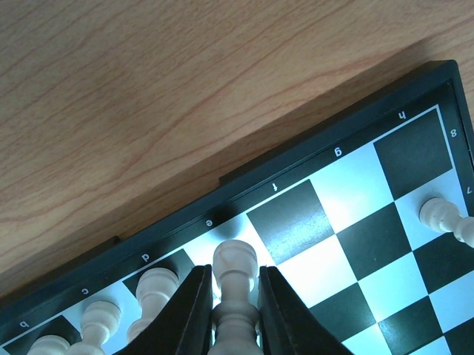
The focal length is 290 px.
Project the fingertip-to-board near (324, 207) vector onto the approach axis: how long is it? In meters, please. Just the number.
0.041
What translation, sideways and vertical only, points the jaws at the board? In meters, please. Just the number. Count right and up as positive.
0.040, 0.005
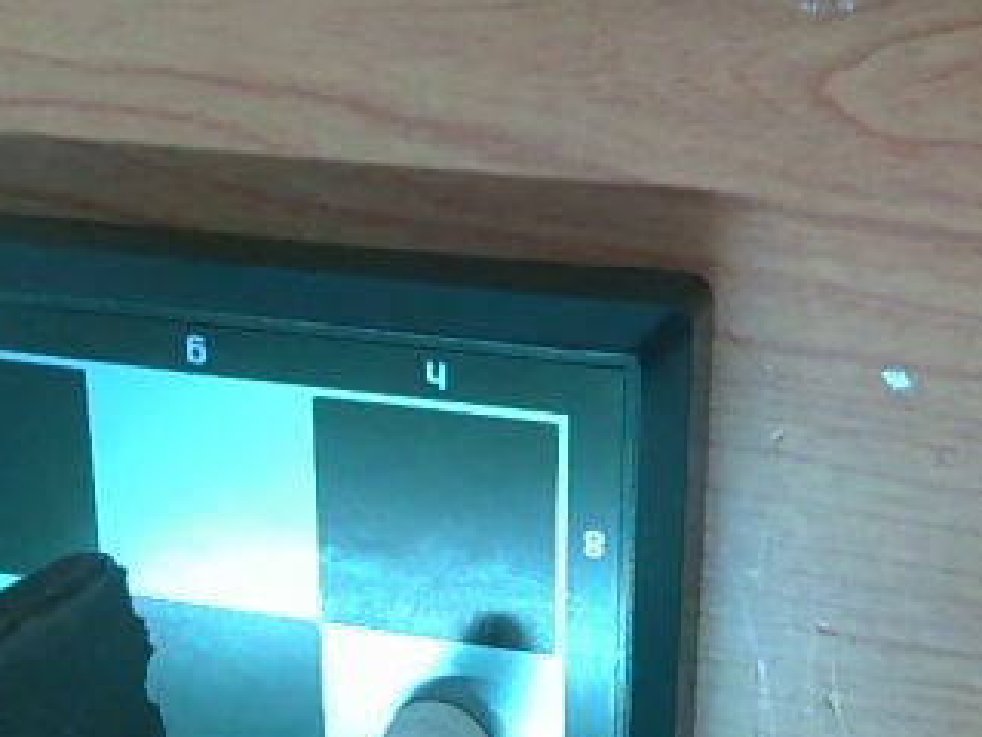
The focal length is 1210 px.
Project the fingertip-to-board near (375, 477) vector onto the approach axis: how long is it? In meters, please. Just the number.
0.049
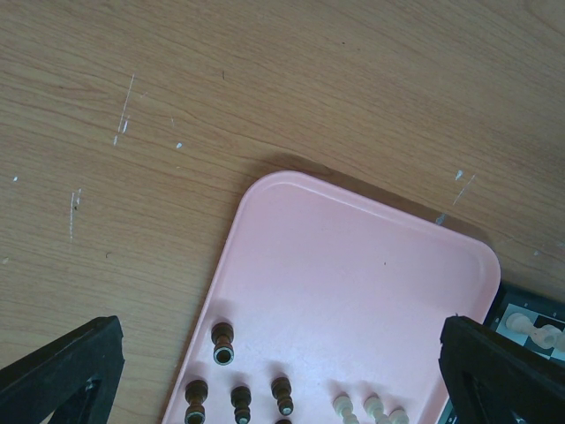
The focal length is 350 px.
Project the fingertip-to-pink tray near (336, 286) vector onto the approach axis: how long is it? In meters, please. Just the number.
0.146
